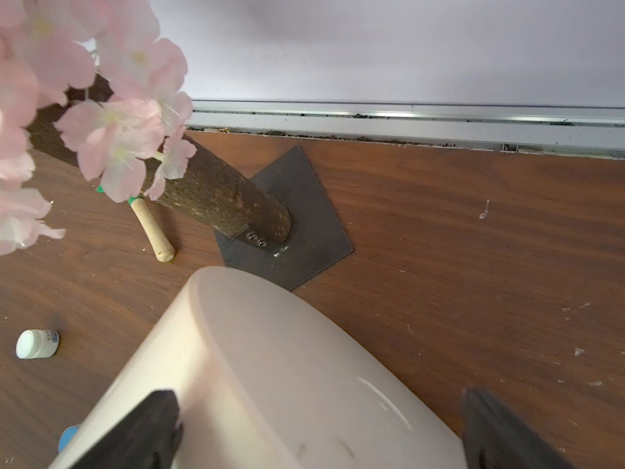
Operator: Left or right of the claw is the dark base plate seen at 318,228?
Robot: From what I can see, right.
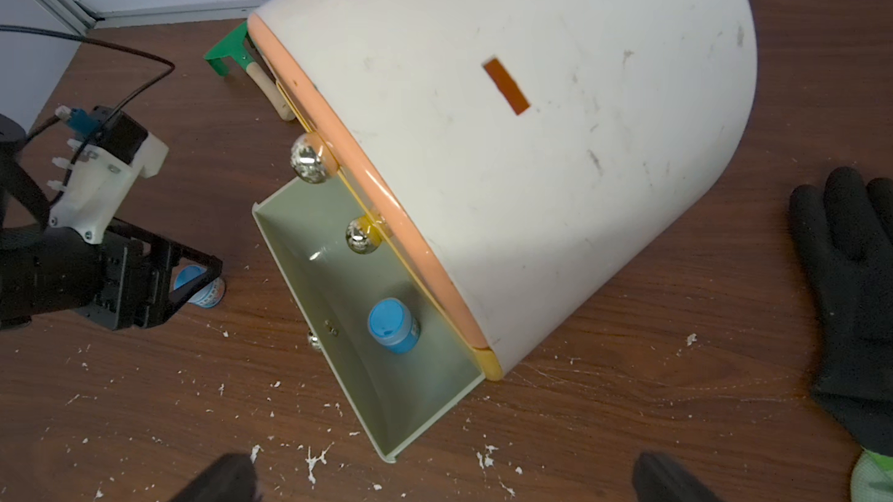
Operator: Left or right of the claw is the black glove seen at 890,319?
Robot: From what I can see, right.
